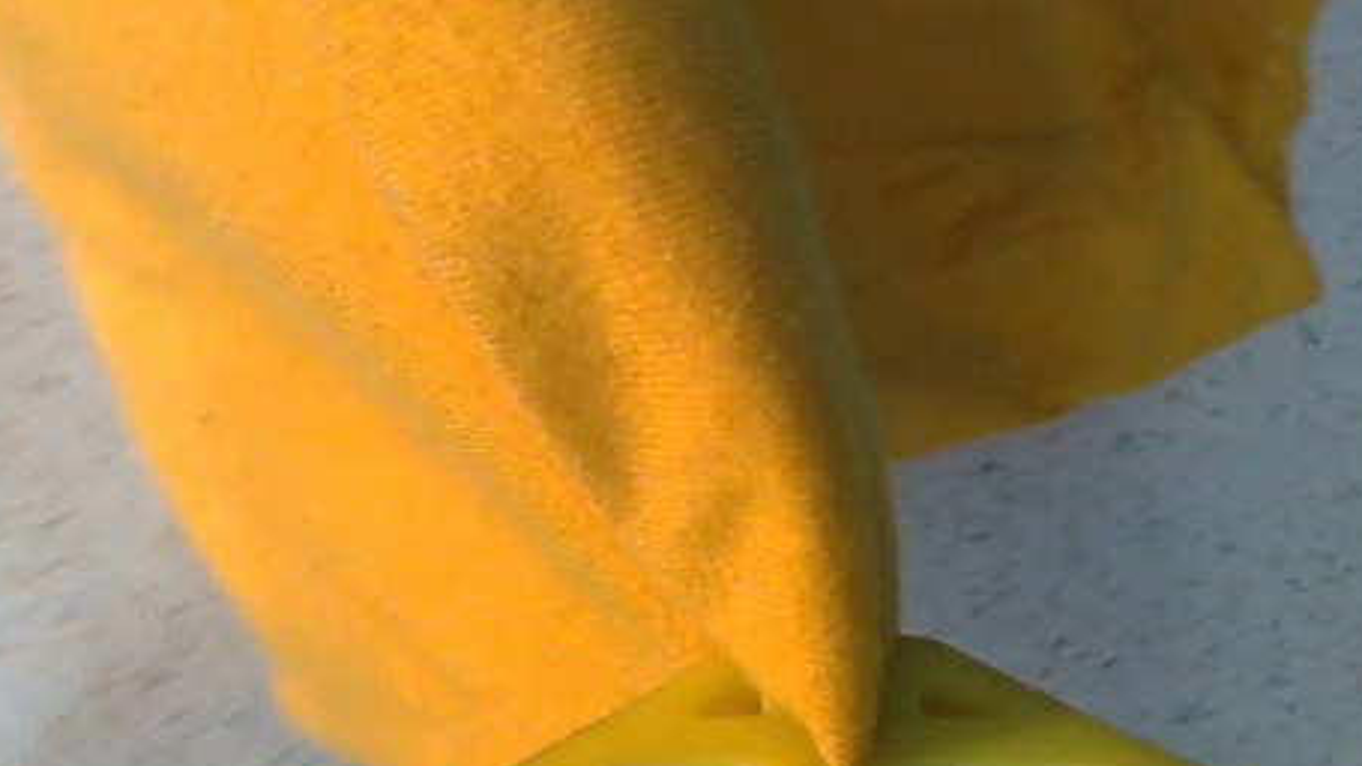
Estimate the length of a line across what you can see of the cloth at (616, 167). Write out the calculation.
Actual size ≈ 27.0 cm
Edge pixels: (19, 167), (1282, 167)
Apparent size = 1282 − 19 = 1263 px
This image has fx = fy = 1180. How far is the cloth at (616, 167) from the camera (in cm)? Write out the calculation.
Depth = focal length × actual size / apparent size = 1180 × 27.0 / 1263 = 25.2 cm
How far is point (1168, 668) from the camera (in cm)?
29.2
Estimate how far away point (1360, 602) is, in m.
0.312
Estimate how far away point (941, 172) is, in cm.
25.6
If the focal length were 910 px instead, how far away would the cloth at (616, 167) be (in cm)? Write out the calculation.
Depth = focal length × actual size / apparent size = 910 × 27.0 / 1263 = 19.5 cm
